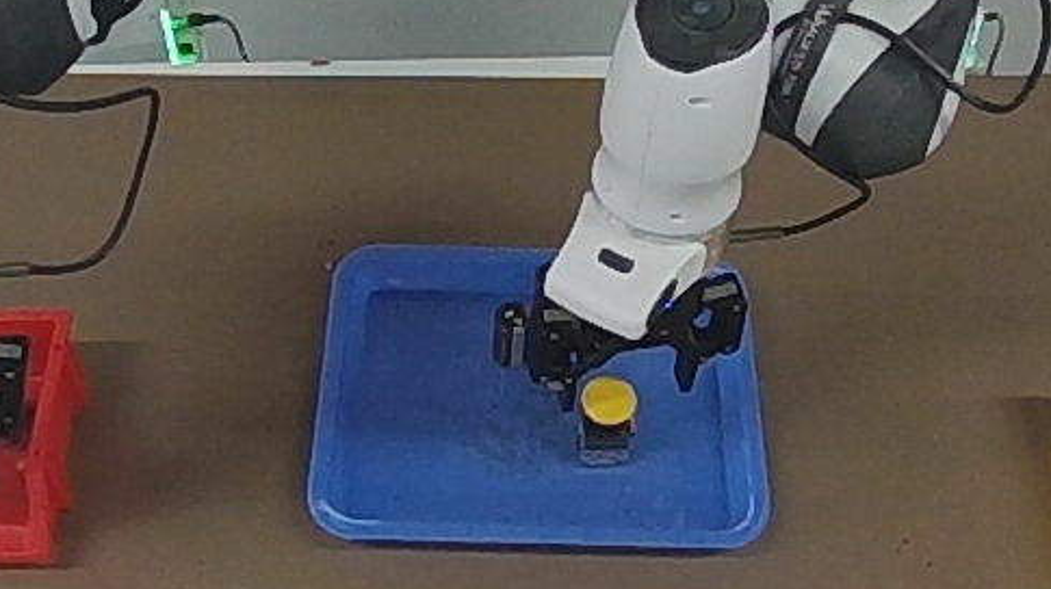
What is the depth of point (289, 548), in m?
0.963
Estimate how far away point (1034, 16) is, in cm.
203.1
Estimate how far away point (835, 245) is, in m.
1.136
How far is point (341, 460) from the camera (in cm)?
98.6
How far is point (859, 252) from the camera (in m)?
1.132
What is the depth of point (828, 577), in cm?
95.6
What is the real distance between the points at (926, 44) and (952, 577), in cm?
42.1
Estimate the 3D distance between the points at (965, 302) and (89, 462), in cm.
71.1
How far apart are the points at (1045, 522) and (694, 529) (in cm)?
26.1
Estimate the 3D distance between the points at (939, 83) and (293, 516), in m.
0.535
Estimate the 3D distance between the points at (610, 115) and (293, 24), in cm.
137.5
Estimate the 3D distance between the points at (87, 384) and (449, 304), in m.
0.291
